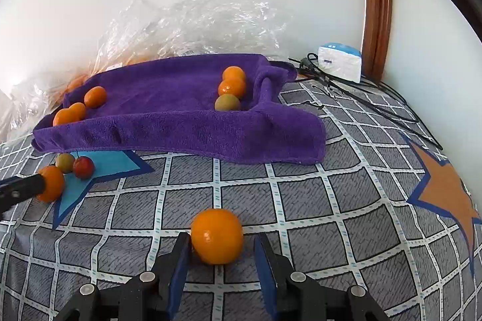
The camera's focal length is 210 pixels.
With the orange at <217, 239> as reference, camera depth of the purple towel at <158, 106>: farther.
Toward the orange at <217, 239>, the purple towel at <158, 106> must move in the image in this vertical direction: down.
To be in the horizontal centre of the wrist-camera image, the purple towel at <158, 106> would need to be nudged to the right.
